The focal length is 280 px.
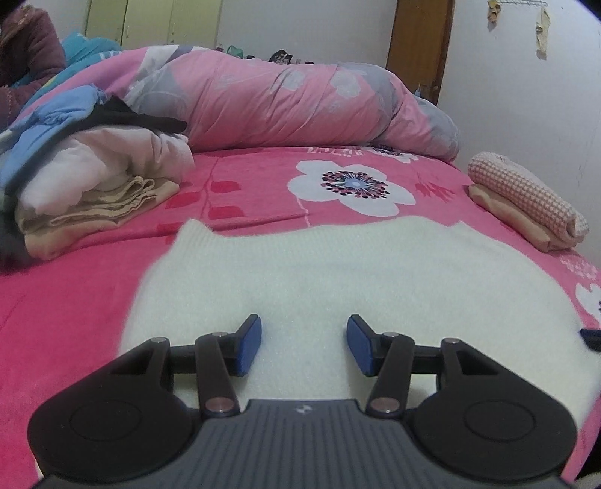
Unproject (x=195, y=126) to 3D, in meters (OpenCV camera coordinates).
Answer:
(-0.201, -0.247, 0.459)

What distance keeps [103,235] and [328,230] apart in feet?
0.781

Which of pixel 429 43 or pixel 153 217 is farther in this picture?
pixel 429 43

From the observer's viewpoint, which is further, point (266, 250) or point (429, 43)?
point (429, 43)

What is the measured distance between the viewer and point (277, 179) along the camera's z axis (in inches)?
17.64

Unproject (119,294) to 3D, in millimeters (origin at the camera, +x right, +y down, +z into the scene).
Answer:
(-147, 30, 189)

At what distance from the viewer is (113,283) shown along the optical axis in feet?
0.647

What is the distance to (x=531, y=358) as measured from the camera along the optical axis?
0.471ft

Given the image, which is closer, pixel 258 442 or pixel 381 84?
pixel 258 442

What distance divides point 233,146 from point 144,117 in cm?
25.5

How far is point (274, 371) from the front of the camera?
12.3cm

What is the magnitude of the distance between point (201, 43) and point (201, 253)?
206.0 centimetres

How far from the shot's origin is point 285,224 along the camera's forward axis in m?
0.335

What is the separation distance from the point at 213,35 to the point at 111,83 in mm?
1682

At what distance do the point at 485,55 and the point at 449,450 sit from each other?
81.93 inches

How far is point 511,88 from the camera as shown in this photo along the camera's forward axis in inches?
41.55

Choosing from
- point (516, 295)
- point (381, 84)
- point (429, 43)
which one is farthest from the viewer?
point (429, 43)

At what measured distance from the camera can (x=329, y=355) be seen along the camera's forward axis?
136 mm

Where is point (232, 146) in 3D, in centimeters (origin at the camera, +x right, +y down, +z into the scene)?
(-14.6, -22.9, 53.8)

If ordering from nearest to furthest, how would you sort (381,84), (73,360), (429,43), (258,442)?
(258,442) → (73,360) → (381,84) → (429,43)

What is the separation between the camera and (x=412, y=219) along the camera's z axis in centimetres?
30.8

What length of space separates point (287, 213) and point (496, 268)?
256mm

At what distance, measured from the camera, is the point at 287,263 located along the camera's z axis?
199 millimetres
